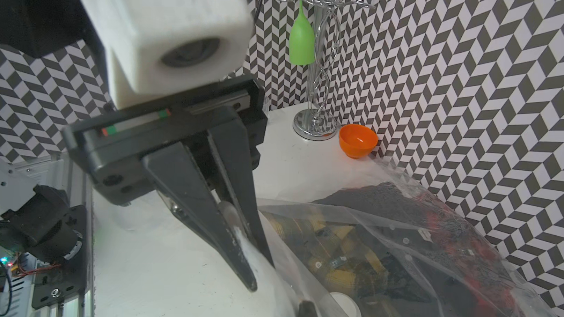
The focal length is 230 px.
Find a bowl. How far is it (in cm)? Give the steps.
Pixel: (359, 139)
Edges: (358, 124), (358, 158)
Apparent size = 158 - 124 = 34 px
Actual size ≈ 9.6 cm
Depth = focal length × actual size / apparent size = 230 × 9.6 / 34 = 64.9 cm
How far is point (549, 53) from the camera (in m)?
0.34
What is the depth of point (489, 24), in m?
0.38
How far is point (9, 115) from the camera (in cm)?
52.6
